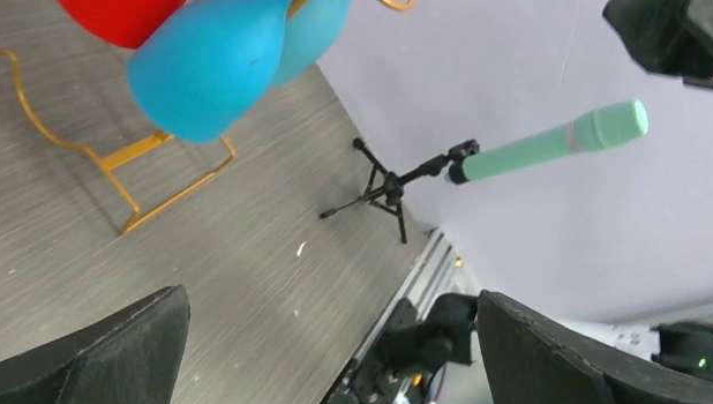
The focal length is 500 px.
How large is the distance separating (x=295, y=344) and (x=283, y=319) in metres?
0.034

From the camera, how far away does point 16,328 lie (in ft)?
1.245

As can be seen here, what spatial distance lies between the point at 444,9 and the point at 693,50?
465 mm

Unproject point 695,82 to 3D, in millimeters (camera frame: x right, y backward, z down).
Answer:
(244, -370, -85)

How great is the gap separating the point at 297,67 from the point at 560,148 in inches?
11.98

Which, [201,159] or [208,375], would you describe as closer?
[208,375]

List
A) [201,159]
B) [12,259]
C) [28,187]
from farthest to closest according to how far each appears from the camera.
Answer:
[201,159], [28,187], [12,259]

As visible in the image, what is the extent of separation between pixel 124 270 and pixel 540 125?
0.631 m

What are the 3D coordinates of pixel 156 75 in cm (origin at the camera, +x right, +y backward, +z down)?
(-12.9, -32.1, -8.1)

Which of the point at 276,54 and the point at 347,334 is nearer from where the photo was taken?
the point at 276,54

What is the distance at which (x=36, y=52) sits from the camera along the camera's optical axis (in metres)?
0.485

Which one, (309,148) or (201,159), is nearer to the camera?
(201,159)

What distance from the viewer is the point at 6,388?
68 millimetres

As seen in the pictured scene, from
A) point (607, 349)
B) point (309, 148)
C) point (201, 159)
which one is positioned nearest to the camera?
point (607, 349)

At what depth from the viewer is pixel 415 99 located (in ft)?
2.800

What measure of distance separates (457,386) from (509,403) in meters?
0.719

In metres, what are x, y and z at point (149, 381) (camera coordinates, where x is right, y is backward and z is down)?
(-0.049, -0.113, 0.042)

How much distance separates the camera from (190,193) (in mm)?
559

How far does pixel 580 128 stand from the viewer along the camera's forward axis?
53.3cm

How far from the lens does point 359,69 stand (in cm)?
87.1

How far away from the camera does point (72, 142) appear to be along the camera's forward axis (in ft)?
1.564

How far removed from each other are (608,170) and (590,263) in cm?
17.0

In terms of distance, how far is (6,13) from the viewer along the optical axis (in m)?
0.479
